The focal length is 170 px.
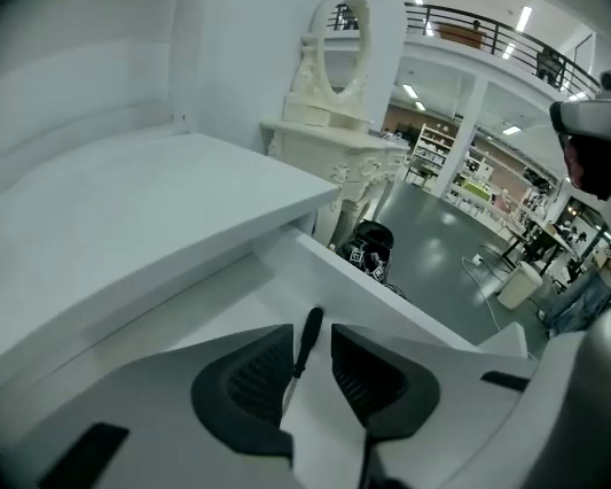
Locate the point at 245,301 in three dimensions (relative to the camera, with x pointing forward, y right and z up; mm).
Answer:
(192, -69, -66)

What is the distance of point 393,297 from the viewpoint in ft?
0.440

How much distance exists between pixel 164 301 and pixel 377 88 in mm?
1971

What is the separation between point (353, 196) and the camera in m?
0.737

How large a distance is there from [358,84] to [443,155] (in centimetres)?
478.0

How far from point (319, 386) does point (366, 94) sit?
165.0 cm

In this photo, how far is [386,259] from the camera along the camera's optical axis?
3.596ft

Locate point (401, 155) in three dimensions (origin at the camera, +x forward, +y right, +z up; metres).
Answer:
(1.025, 0.662, 0.616)

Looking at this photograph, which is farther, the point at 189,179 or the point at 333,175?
the point at 333,175

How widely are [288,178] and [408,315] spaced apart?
16.3 centimetres

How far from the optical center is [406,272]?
1319 mm

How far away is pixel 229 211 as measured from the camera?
0.106 m

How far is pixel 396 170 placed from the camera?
1.104 meters

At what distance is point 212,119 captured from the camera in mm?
524

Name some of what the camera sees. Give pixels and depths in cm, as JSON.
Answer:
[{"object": "screwdriver", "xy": [311, 327], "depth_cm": 17.4}]

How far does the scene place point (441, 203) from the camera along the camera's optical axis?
9.655 ft

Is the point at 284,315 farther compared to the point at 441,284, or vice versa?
the point at 441,284

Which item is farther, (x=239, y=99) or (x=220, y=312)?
(x=239, y=99)
